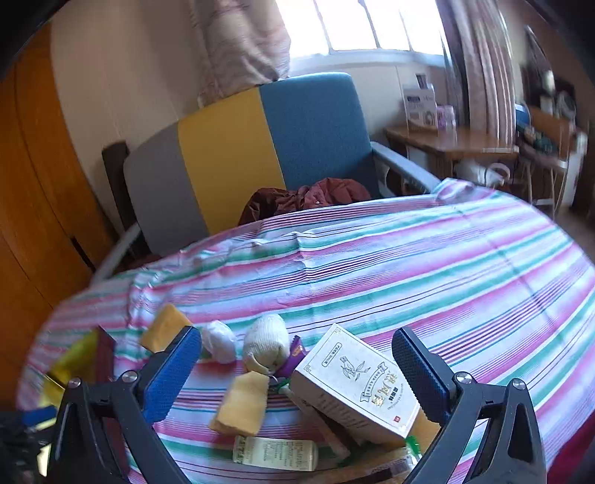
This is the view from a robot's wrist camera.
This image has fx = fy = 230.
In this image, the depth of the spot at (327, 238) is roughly 402 millimeters.
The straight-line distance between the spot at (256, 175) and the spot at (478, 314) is 834 millimeters.
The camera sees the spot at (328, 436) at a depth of 150 millimeters.
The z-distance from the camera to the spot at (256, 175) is 840 millimeters.
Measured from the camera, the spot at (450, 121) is 870 millimeters away.
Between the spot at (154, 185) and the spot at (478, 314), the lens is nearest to the spot at (478, 314).
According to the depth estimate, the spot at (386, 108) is 948 millimeters from the camera.
